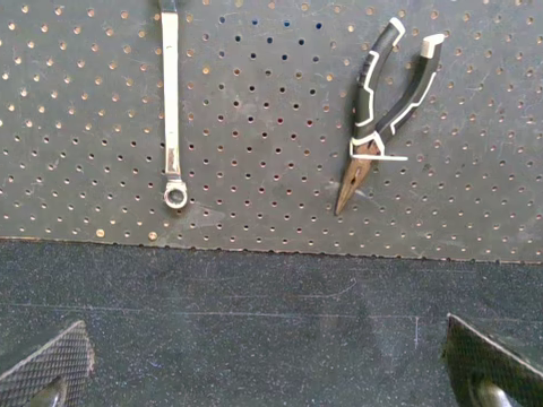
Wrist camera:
Depth reading at the spot at (408, 270) in centimeters? Digits only. Answer: 36.4
Determine whether the spot at (315, 381) or the spot at (388, 213) is closer to the camera. Answer: spot at (315, 381)
Depth check: which is nearer the camera, the spot at (190, 365) or the spot at (259, 147)? Answer: spot at (190, 365)
Let me know the depth of the spot at (361, 93). Use centimeters. Digits only. Answer: 30.5
